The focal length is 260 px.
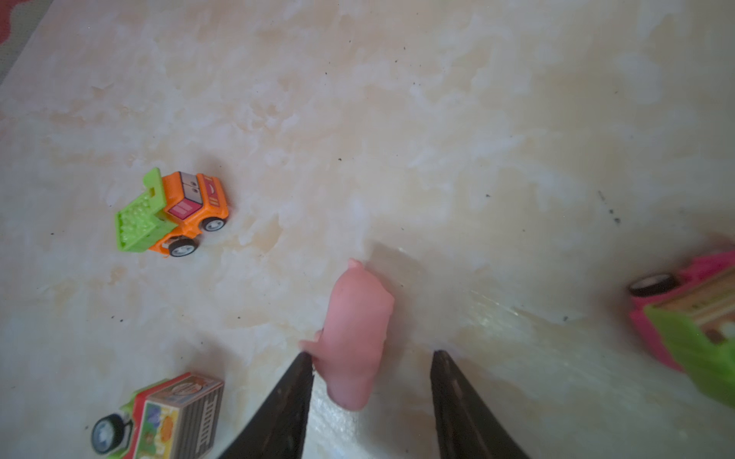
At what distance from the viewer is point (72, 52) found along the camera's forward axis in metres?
0.241

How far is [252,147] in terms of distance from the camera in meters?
0.160

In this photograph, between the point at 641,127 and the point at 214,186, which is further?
the point at 214,186

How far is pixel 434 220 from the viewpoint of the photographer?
0.122m

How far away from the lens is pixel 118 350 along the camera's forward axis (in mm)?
154

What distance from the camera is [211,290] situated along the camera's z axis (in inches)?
5.75

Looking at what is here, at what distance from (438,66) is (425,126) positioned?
0.109ft

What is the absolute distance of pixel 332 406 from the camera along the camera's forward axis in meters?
0.116

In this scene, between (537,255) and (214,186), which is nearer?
(537,255)

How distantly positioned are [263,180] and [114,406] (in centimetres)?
14.7

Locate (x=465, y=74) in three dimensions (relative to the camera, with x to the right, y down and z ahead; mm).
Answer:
(49, -70, 133)

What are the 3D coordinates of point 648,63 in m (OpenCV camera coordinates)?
(0.121, -0.063, 0.112)

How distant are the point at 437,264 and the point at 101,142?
10.49 inches

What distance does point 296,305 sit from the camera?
0.131m

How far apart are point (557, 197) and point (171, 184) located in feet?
0.604

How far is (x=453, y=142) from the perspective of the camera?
127 mm

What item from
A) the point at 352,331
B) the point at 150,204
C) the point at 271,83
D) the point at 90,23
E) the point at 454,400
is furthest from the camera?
the point at 90,23

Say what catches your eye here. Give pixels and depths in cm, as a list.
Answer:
- pink pig (353, 334): 9.6 cm
